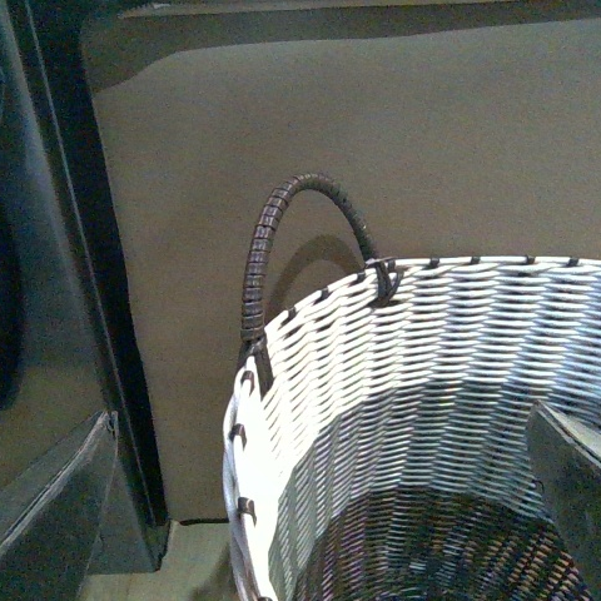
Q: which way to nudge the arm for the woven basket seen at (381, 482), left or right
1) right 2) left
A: 1
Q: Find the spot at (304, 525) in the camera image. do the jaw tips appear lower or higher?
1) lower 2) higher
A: 2
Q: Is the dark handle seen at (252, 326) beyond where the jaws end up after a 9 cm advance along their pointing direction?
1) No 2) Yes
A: 2
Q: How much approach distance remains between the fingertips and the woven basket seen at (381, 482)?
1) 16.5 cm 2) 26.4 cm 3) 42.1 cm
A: 2
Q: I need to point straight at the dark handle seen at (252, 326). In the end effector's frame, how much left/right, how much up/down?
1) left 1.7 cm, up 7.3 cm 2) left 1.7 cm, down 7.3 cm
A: 2
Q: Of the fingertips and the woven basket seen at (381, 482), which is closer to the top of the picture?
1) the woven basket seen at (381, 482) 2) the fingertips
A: 2
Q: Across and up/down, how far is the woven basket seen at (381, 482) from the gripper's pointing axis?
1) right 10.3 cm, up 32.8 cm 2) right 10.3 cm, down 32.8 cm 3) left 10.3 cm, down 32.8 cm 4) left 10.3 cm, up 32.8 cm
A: 2
